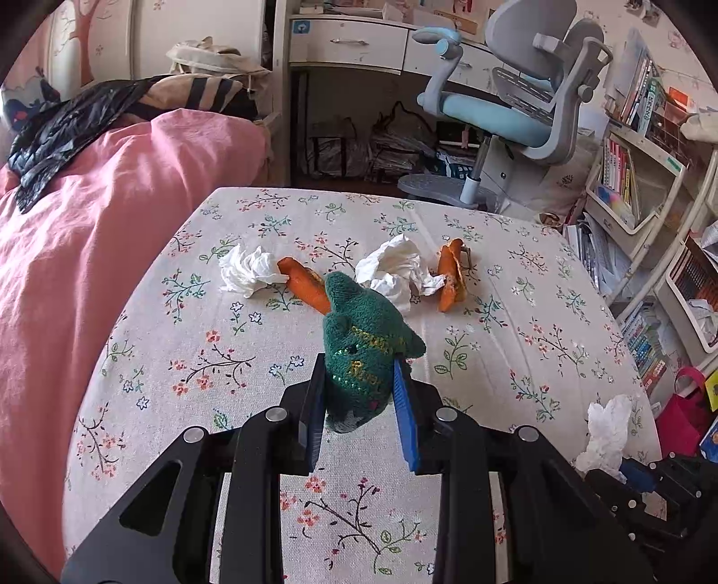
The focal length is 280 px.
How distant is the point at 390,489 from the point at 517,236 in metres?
0.31

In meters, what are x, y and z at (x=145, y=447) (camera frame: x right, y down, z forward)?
(-0.126, 0.093, 0.109)

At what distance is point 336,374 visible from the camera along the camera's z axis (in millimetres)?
106

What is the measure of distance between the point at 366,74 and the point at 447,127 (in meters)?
0.55

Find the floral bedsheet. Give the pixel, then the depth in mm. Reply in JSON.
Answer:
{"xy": [180, 360], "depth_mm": 155}

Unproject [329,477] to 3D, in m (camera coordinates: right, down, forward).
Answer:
(-0.015, 0.099, 0.123)

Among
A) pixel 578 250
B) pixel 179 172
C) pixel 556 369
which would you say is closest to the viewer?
pixel 556 369

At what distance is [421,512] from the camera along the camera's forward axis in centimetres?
11.1

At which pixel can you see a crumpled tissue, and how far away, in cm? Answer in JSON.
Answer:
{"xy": [391, 270], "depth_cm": 20.1}

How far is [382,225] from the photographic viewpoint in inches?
11.09

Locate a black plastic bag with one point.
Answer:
(67, 121)

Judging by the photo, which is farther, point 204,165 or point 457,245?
point 204,165

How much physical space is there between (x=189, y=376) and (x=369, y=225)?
0.22 m

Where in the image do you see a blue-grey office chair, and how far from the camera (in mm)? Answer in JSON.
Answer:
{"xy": [516, 112], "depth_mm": 480}

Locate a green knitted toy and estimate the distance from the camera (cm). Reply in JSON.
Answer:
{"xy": [359, 333], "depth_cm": 11.3}

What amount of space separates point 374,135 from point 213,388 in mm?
1399

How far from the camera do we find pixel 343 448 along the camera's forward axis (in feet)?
0.45

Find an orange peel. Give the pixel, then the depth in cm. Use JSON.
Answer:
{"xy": [451, 274], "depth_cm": 20.6}

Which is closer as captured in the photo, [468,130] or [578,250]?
[578,250]

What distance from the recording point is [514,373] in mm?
177

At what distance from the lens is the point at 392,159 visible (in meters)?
1.24

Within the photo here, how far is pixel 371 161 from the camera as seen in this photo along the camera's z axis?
4.063 feet

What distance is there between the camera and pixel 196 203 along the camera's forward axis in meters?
0.30
